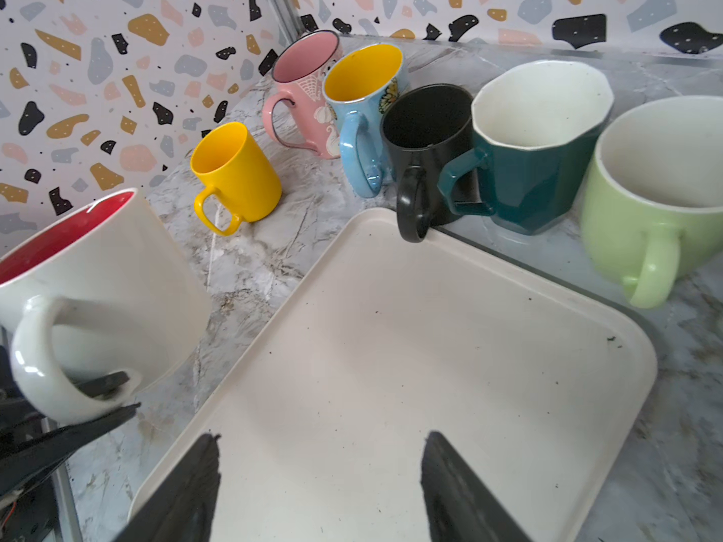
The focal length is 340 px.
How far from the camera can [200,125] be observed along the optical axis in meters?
0.657

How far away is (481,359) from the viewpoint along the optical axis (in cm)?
28.8

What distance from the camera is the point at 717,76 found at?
0.350m

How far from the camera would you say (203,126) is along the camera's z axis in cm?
66.2

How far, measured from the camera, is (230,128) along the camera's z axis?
0.401m

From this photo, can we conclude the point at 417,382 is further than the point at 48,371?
Yes

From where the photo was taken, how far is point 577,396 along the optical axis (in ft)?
0.852

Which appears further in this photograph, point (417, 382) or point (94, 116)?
point (94, 116)

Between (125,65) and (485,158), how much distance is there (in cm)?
61.5

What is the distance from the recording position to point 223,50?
63.1 cm

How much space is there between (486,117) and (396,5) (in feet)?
1.277

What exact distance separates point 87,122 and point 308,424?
596 mm

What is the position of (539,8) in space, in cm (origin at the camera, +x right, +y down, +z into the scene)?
(21.3, -30.2, 43.6)

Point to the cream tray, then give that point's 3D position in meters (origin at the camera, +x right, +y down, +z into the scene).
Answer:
(420, 349), at (0.048, 0.063, 0.304)

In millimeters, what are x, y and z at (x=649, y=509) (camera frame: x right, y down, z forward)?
(165, 129, 227)

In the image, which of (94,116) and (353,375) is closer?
(353,375)

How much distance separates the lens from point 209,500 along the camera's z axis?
85mm

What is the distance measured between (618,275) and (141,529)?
307mm
